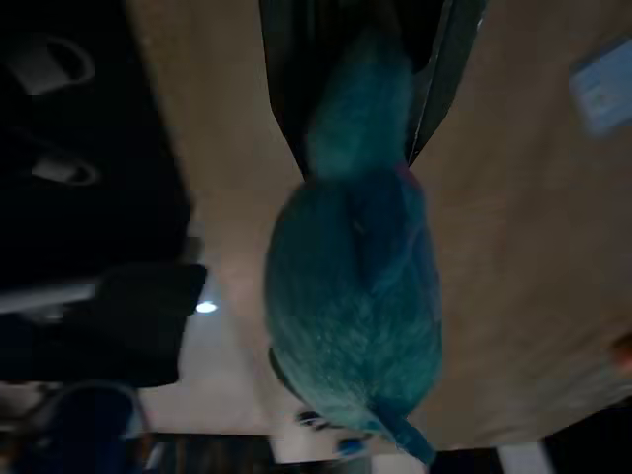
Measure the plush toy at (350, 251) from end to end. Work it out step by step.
Actual size ~ 7.2 cm
Edges: (343, 54), (357, 428)
Size in pixels = sqrt((357 - 343)**2 + (428 - 54)**2) = 374 px
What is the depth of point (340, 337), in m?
0.070
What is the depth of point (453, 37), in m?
0.063
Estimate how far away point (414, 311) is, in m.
0.070
